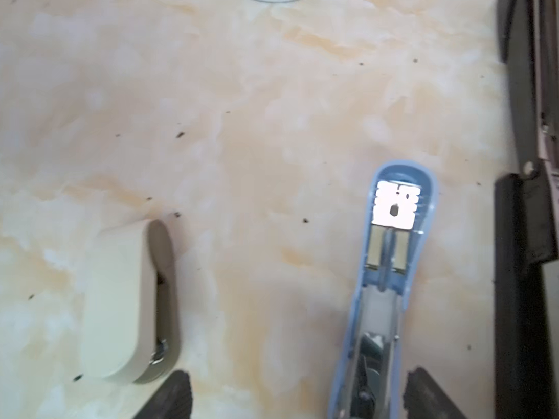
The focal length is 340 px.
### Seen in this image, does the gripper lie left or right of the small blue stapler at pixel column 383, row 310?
left

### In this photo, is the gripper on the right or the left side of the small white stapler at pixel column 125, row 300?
right

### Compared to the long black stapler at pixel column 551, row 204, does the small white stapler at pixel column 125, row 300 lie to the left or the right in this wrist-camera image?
left

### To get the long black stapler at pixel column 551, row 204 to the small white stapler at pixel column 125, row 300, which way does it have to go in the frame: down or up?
down

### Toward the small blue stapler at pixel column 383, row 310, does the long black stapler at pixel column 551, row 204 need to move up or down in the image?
down

